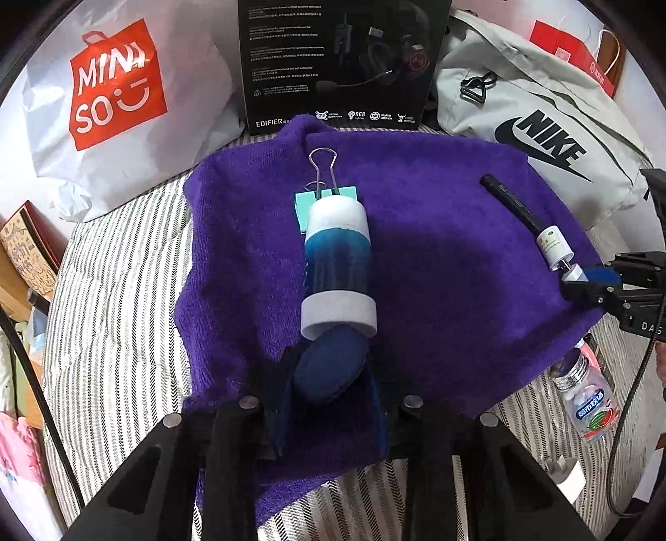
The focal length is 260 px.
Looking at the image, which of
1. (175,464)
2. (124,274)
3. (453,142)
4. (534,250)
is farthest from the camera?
(453,142)

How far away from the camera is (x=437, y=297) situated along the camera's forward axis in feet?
0.49

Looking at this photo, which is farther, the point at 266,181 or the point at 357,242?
the point at 266,181

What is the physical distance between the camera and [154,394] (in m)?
0.12

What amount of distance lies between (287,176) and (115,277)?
16.0 cm

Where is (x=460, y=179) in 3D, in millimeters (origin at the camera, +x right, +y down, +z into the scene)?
(129, -108, 212)

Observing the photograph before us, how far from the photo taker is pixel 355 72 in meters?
0.19

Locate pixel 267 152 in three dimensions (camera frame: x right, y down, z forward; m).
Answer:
(-0.046, -0.100, 0.165)

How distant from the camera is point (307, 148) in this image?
175 mm

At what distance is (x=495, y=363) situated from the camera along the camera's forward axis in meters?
0.13

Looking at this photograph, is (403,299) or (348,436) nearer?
(348,436)

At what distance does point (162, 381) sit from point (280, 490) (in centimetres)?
9.1

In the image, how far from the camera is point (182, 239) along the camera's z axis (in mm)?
169

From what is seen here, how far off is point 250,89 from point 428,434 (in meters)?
0.29

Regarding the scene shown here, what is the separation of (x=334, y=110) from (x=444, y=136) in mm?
122

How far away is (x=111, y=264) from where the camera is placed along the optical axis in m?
0.15

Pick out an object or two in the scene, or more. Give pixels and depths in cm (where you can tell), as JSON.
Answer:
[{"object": "black headset box", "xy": [337, 63]}, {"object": "small blue jar", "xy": [331, 364], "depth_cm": 9.5}, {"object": "purple towel", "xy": [437, 258], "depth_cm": 16.3}, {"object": "candy bottle", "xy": [589, 400]}, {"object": "teal binder clip", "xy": [325, 191]}, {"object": "Miniso bag", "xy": [113, 104]}]

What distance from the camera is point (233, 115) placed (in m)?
0.21
